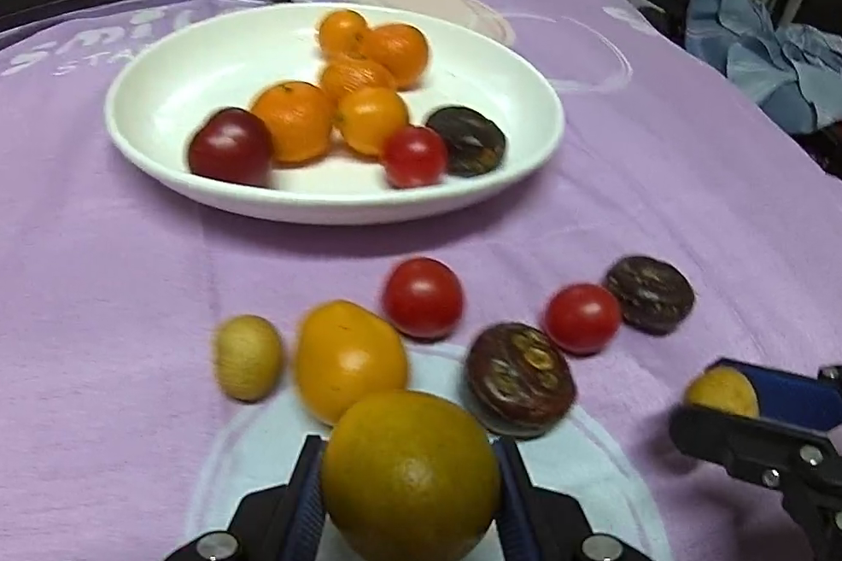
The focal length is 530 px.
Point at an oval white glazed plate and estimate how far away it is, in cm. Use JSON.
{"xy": [493, 72], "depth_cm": 32.4}
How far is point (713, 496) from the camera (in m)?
0.168
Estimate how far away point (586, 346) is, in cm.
19.3
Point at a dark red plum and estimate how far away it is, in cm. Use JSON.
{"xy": [229, 146], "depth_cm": 19.9}
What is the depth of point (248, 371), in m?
0.164
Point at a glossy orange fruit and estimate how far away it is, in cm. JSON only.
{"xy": [349, 359], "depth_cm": 15.5}
